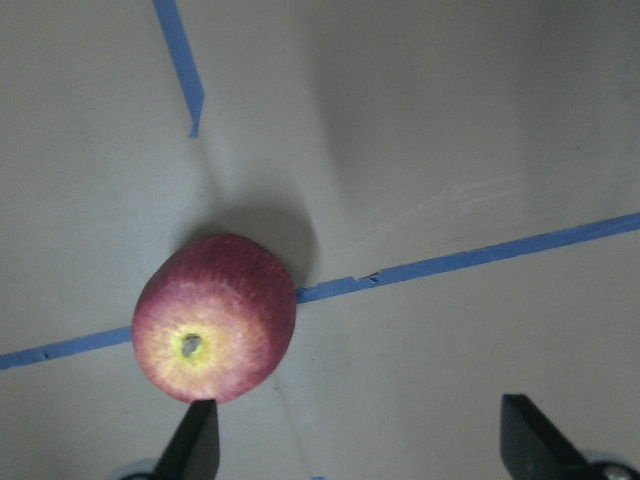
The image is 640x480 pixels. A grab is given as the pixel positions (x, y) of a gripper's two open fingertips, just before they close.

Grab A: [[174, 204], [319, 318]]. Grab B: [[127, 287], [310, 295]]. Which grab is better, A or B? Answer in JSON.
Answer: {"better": "B", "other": "slips"}

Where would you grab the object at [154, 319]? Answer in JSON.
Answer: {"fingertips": [[130, 277], [304, 341]]}

